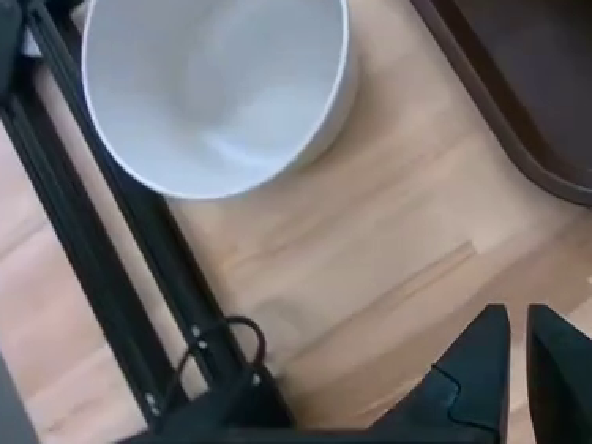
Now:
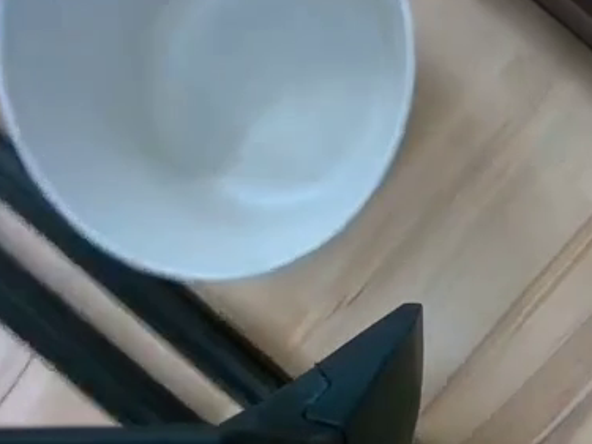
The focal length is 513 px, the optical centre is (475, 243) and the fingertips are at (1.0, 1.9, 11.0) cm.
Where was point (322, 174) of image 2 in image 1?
[271, 144]
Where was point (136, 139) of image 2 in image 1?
[161, 86]
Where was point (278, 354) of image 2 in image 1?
[210, 276]
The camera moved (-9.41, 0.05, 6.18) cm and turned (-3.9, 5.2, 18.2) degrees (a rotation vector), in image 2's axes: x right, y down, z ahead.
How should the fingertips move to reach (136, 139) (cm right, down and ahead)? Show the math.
Same point in image 1: (161, 86)
Lens distortion: small
Without the rotation = (161, 86) rotated by (3.9, -5.2, -18.2) degrees = (44, 159)
Parallax in x = 44 - 136 = -92 px
Pixels from centre = 44 - 475 = -431 px
Depth = (focal length × move right - pixels from centre × move ahead) / parallax = (513 × (-9.41) - (-431) × 6.18) / (-92) = (-4827.33 - (-2663.58)) / (-92) = -2163.75 / (-92) = 23.5 cm
Right of the camera ≈ -15.7 cm
Down from the camera ≈ -4.8 cm
From the fingertips = (right, down, depth) - fingertips = (-15.7, -4.8, 23.5) - (1.0, 1.9, 11.0) = (-16.7, -6.7, 12.5) cm
Between the fingers? no
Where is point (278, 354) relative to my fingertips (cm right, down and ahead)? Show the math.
Same point in image 1: (210, 276)
Lens distortion: small
Without the rotation = (210, 276) rotated by (3.9, -5.2, -18.2) degrees = (171, 335)
Parallax in x = 171 - 278 = -107 px
Pixels from centre = 171 - 475 = -304 px
Depth = (focal length × move right - pixels from centre × move ahead) / parallax = (513 × (-9.41) - (-304) × 6.18) / (-107) = (-4827.33 - (-1878.72)) / (-107) = -2948.61 / (-107) = 27.6 cm
Right of the camera = (x - centre x) × depth / focal length = (278 - 475) × 27.6 / 513 = -10.6 cm
Down from the camera = (y - centre y) × depth / focal length = (354 - 243) × 27.6 / 513 = 6.0 cm
From the fingertips = (right, down, depth) - fingertips = (-10.6, 6.0, 27.6) - (1.0, 1.9, 11.0) = (-11.6, 4.1, 16.6) cm
Between the fingers? no
